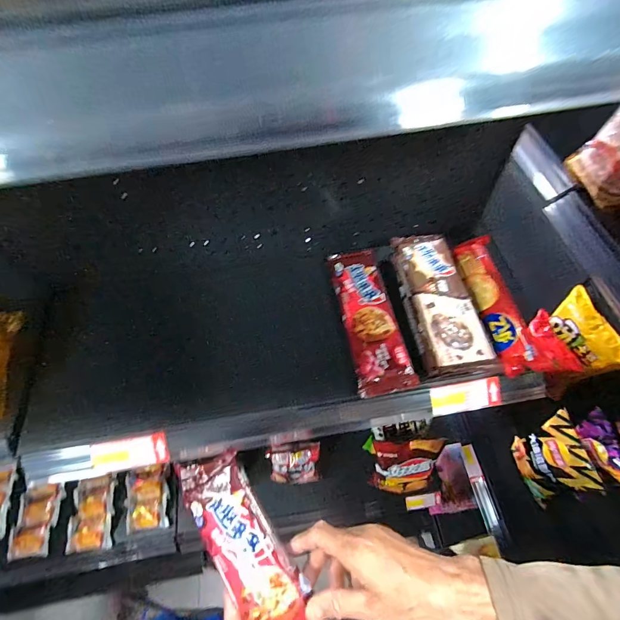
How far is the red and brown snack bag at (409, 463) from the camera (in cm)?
86.6
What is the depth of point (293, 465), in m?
0.86
